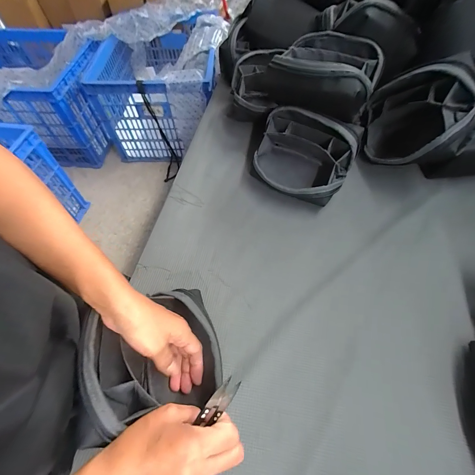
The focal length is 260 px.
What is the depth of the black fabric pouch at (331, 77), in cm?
44.2
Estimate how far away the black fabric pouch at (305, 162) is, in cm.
46.3
